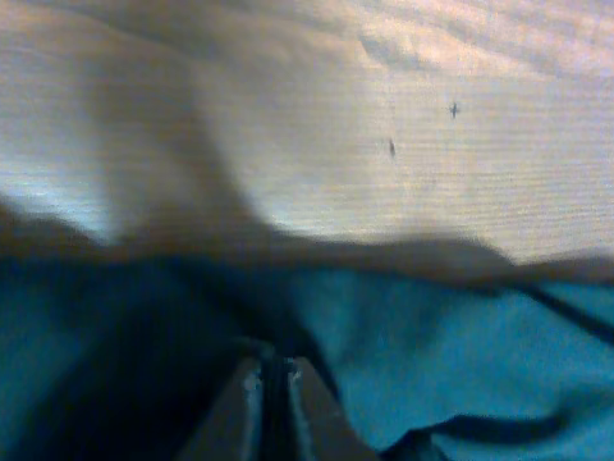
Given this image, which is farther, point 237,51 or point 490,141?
point 490,141

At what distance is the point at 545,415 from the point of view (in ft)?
0.738

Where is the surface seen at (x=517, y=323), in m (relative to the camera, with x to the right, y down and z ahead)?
(0.104, 0.046, 0.214)

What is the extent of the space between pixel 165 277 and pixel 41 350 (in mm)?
51

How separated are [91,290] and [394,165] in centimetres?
14.1

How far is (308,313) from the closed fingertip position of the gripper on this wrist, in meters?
0.084

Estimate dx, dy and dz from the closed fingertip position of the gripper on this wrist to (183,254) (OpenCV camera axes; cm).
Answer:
(-4.3, -2.4, 7.5)

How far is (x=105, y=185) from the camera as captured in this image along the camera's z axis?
156 mm

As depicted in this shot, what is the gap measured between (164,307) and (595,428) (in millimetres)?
236

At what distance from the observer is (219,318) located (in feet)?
0.548

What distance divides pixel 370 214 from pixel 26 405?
6.29 inches

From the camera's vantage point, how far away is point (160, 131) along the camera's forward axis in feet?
0.527

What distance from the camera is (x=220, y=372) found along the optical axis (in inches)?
6.50

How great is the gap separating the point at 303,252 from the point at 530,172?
0.131m

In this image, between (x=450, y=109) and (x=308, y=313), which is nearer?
(x=308, y=313)

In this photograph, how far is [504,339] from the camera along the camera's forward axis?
0.212 m

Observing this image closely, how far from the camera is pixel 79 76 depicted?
148 millimetres

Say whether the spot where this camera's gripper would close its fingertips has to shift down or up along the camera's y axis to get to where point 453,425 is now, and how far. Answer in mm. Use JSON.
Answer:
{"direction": "down", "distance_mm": 63}

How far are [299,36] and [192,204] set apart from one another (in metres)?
0.084

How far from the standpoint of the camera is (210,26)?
16.2 centimetres

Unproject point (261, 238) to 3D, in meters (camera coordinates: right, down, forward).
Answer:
(-0.020, 0.004, 0.181)

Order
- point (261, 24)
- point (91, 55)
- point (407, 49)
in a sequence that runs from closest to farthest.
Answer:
point (91, 55) < point (261, 24) < point (407, 49)

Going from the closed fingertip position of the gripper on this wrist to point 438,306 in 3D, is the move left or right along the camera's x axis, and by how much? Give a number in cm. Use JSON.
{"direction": "right", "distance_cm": 6.8}

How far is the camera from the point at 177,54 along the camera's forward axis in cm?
15.9

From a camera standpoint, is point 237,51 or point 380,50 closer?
point 237,51

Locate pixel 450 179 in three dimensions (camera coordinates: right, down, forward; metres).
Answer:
(0.070, -0.025, 0.210)

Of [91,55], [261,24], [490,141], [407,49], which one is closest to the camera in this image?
[91,55]
